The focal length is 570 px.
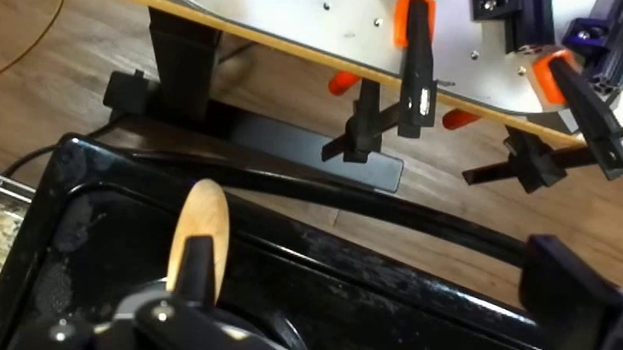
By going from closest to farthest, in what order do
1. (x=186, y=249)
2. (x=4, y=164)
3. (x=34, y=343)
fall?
(x=34, y=343) → (x=186, y=249) → (x=4, y=164)

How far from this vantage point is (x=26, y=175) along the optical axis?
118.1 centimetres

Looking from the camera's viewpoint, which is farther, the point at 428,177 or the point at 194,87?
the point at 428,177

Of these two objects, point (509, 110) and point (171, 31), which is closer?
point (509, 110)

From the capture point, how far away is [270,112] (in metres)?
1.314

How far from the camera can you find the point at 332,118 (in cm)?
134.4

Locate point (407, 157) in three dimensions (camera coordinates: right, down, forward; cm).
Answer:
(22.4, -4.1, 137.1)

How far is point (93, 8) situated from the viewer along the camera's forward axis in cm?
124.5

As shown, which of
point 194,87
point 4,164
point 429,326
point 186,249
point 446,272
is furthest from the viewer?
point 446,272

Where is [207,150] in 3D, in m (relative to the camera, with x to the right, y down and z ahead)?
(-0.229, -0.054, 1.240)

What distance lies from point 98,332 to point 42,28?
50.42 inches

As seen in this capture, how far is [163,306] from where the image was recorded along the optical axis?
0.368 feet

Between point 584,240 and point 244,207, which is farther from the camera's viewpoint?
point 584,240

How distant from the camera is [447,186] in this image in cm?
138.9

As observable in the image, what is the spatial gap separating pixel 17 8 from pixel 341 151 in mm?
977

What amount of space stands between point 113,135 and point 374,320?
954mm

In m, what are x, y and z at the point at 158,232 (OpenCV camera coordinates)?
(-0.102, 0.038, 0.371)

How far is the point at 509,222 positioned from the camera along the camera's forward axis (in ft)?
4.656

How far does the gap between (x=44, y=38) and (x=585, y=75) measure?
111.4cm

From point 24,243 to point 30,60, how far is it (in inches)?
39.45

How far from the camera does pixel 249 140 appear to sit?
1.206 metres

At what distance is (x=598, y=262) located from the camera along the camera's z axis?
4.797 feet

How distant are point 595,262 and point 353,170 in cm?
67.2
